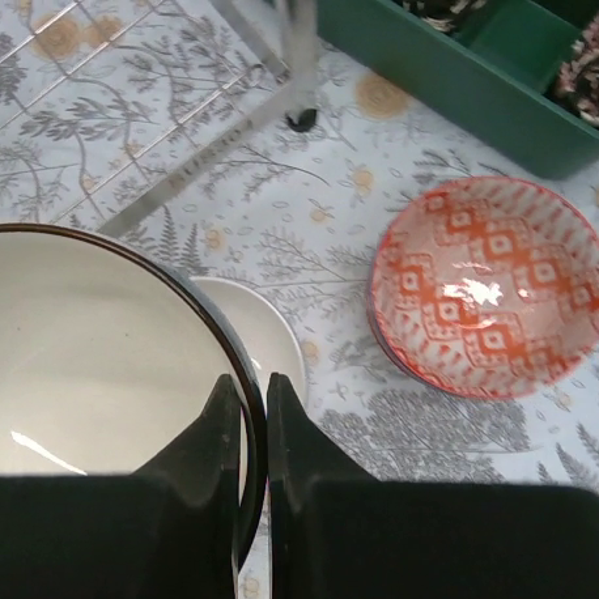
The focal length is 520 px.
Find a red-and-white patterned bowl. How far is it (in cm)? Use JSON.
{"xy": [492, 288], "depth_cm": 30.8}
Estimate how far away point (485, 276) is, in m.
0.310
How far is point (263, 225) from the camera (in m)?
0.376
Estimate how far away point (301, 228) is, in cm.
37.3
